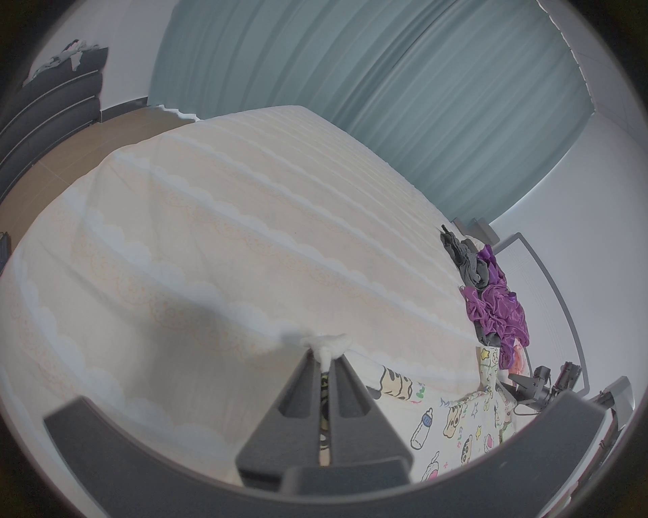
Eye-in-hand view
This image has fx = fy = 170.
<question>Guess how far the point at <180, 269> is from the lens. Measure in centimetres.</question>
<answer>9.5 cm</answer>
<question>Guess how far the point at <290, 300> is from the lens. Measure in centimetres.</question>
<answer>12.7 cm</answer>
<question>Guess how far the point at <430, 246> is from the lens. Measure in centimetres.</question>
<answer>40.2 cm</answer>
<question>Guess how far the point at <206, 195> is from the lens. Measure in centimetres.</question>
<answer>13.9 cm</answer>
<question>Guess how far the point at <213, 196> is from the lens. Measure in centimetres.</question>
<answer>14.2 cm</answer>
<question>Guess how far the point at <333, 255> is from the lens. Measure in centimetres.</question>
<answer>18.2 cm</answer>
